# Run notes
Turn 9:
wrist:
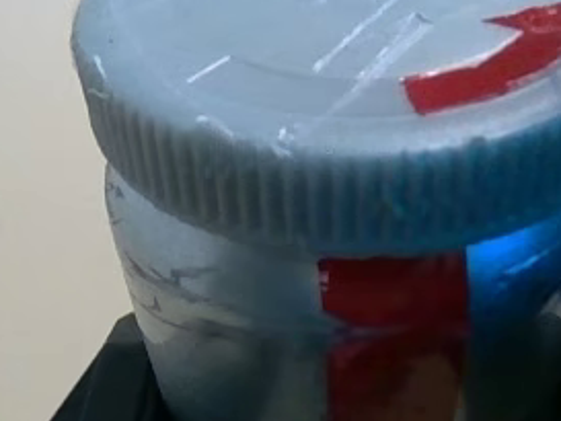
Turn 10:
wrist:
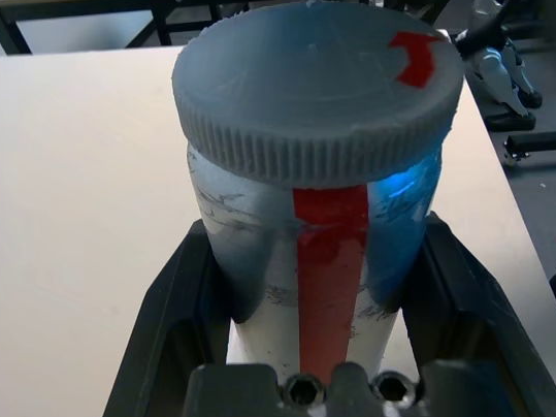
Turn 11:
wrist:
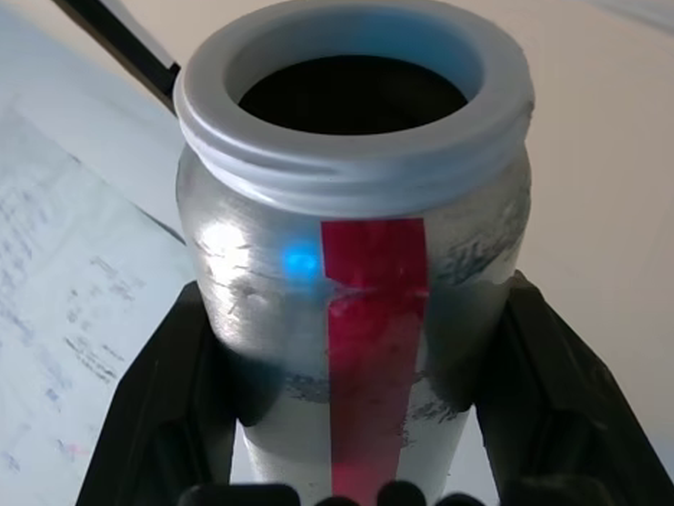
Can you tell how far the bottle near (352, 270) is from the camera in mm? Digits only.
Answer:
66
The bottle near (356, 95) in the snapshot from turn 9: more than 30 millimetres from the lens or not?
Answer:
yes
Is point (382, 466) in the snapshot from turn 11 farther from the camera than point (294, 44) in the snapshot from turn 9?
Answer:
yes
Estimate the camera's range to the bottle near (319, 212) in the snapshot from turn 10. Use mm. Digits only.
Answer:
70
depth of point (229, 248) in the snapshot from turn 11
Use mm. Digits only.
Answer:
70
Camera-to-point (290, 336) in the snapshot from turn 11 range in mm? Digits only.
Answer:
74
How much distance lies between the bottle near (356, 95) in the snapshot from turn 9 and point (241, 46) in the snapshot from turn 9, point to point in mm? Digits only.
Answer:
12
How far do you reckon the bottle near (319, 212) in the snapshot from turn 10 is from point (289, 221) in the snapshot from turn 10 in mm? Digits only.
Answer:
6
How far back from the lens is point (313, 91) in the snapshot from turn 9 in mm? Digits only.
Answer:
65
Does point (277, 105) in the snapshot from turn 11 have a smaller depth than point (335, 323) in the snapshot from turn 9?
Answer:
no
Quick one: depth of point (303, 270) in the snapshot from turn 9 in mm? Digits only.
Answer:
67
